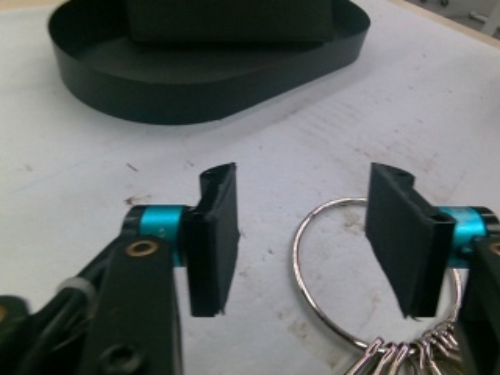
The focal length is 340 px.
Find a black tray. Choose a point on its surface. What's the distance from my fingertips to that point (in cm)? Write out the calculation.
Where the fingertips would meet: at (302, 209), depth ≈ 11.4 cm
Black tray: at (191, 69), depth ≈ 26.8 cm
Forward = object depth − fingertip depth = 26.8 − 11.4 = 15.4 cm
Right of the fingertips ≈ -7.5 cm
Down from the fingertips ≈ -10.1 cm
Distance = √(forward² + right² + down²) = √(15.4² + (-7.5)² + (-10.1)²) = 19.9 cm
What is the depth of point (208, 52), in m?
0.292
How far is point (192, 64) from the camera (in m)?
0.273
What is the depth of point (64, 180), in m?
0.173
